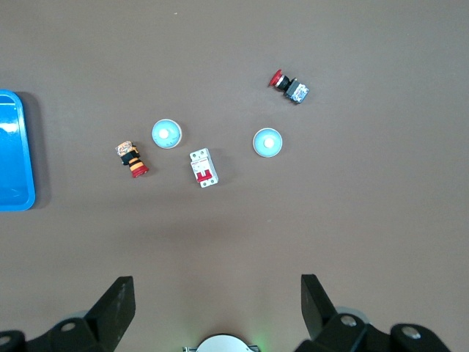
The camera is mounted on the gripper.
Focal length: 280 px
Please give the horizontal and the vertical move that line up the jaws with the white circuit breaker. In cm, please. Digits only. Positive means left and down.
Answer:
[4.6, -1.5]
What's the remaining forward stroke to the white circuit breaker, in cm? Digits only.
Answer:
41.8
